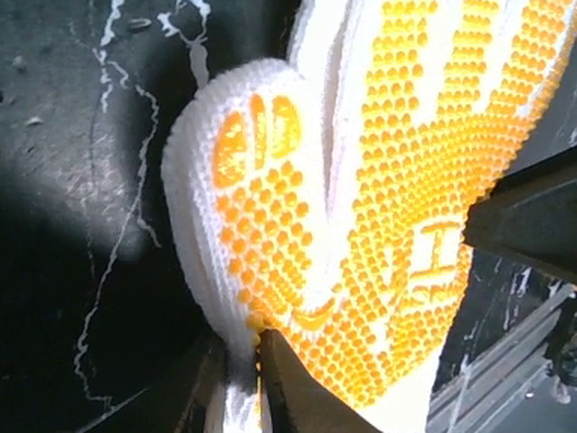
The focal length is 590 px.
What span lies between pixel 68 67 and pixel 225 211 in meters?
0.04

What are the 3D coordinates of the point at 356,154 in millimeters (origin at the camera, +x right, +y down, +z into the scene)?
(15, -14, 138)

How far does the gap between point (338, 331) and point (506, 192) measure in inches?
3.22

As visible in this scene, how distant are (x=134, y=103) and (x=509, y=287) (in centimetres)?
25.3

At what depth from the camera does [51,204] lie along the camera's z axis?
0.333ft

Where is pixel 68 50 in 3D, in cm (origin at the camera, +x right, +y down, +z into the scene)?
(-3.5, -2.6, 9.4)

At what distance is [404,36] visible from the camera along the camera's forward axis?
0.443 ft

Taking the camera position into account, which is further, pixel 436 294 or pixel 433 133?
pixel 436 294

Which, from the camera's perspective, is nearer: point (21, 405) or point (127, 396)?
point (21, 405)

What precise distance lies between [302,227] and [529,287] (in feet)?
0.80

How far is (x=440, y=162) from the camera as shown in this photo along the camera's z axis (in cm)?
16.8

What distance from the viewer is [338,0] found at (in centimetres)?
12.0

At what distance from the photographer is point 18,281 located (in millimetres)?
102

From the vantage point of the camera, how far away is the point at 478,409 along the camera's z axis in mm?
366

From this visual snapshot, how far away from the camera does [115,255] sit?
11.6 cm

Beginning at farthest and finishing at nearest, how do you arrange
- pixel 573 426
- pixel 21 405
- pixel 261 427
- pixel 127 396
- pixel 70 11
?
pixel 573 426 → pixel 261 427 → pixel 127 396 → pixel 21 405 → pixel 70 11

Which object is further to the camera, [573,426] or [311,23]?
[573,426]

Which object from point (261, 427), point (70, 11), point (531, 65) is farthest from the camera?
point (531, 65)

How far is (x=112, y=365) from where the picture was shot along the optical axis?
0.13 metres

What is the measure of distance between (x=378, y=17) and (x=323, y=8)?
1.4 cm

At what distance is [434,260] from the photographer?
7.45 inches

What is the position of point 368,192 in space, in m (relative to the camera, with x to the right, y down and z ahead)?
(0.019, -0.006, 0.146)

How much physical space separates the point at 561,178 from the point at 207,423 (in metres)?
0.15
